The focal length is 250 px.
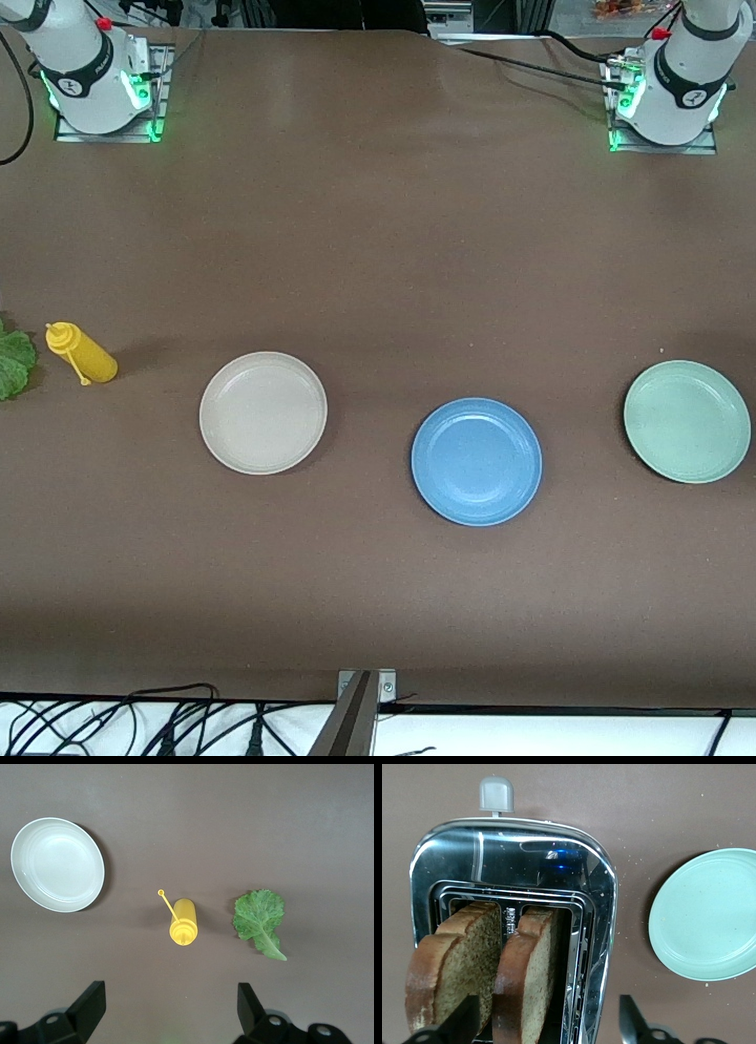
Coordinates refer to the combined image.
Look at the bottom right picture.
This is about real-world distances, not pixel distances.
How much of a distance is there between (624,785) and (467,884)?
248 millimetres

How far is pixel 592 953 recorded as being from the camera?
0.187 metres

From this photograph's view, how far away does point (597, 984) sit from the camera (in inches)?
7.74

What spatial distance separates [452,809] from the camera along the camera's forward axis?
1.070ft

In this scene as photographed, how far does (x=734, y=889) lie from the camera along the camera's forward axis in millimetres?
351

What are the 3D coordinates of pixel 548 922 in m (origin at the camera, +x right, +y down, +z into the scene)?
(-0.015, 0.013, 0.178)

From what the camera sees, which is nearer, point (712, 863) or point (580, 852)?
point (580, 852)

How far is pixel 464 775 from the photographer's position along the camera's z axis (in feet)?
1.031

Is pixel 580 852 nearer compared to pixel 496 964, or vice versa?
pixel 580 852

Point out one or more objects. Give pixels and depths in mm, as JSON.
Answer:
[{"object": "toaster", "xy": [595, 899], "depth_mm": 173}]

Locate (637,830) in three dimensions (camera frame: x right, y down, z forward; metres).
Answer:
(0.092, -0.098, 0.334)

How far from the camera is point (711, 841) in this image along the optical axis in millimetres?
338

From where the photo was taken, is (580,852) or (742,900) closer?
(580,852)

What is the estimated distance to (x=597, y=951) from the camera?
0.187 meters

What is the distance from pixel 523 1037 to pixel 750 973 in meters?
0.410

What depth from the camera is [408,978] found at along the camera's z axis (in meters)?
0.139

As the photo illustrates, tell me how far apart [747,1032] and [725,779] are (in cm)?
42.3

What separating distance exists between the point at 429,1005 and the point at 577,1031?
126 millimetres
